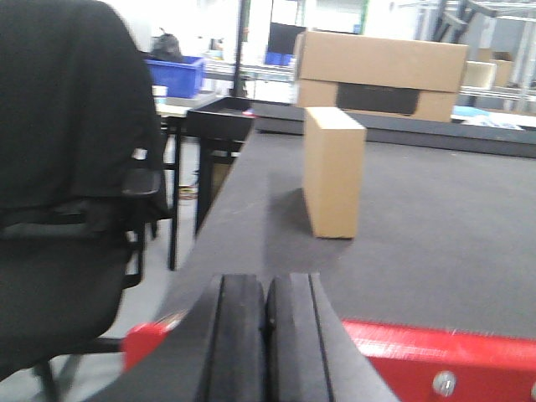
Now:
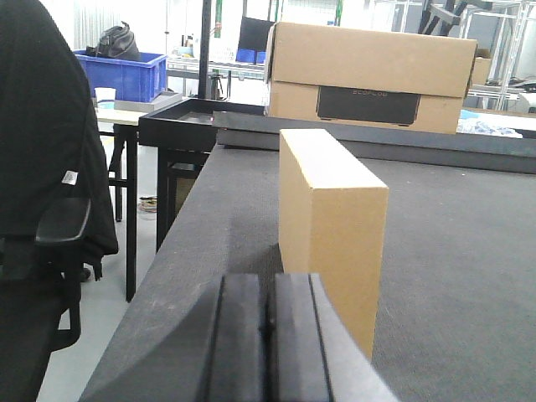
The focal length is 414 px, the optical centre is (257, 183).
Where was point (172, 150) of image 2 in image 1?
[212, 139]
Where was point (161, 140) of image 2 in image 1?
[204, 130]
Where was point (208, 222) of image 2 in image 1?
[250, 182]
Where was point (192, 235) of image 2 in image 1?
[239, 189]
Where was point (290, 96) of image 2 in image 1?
[314, 91]
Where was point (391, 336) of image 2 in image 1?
[380, 245]
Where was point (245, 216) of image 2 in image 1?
[278, 179]
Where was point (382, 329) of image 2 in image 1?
[374, 241]
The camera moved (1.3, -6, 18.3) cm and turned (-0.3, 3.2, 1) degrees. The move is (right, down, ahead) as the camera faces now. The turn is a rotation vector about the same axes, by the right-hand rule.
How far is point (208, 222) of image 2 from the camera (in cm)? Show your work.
In image 1: (250, 182)
Lens distortion: small
With the camera's turn undone = (250, 182) rotated by (0.3, -3.2, -1) degrees = (227, 180)
Disparity in y = 180 - 222 = -42 px
Pixels from centre = 180 - 183 = -3 px
Depth = (focal length · move down - pixels from centre · move ahead) / disparity = (414 · (-6) - (-3) · 18.3) / (-42) = (-2484 - (-54.9)) / (-42) = -2429.1 / (-42) = 57.8 cm
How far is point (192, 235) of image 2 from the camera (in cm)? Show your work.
In image 1: (239, 189)
Lens distortion: small
With the camera's turn undone = (239, 189) rotated by (0.3, -3.2, -1) degrees = (216, 187)
Disparity in y = 187 - 235 = -48 px
Pixels from centre = 187 - 183 = 4 px
Depth = (focal length · move down - pixels from centre · move ahead) / disparity = (414 · (-6) - 4 · 18.3) / (-48) = (-2484 - 73.2) / (-48) = -2557.2 / (-48) = 53.3 cm
